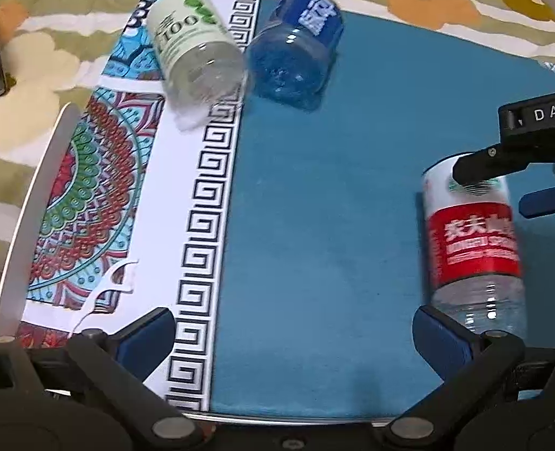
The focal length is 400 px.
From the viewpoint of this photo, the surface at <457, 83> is 14 inches away.
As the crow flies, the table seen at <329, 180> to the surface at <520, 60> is 13 inches.
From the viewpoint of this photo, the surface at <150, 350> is 5 inches away.
